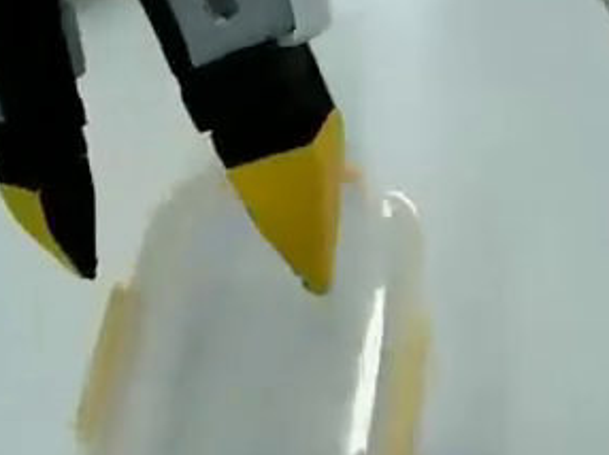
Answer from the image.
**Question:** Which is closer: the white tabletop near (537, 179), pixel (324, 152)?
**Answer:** Pixel (324, 152)

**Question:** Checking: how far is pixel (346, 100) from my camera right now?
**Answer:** Roughly 29.9 cm

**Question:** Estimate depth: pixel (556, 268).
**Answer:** Roughly 21.5 cm

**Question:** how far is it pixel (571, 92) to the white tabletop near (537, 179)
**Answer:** Roughly 9.6 cm

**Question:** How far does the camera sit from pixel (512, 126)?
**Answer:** Roughly 26.8 cm

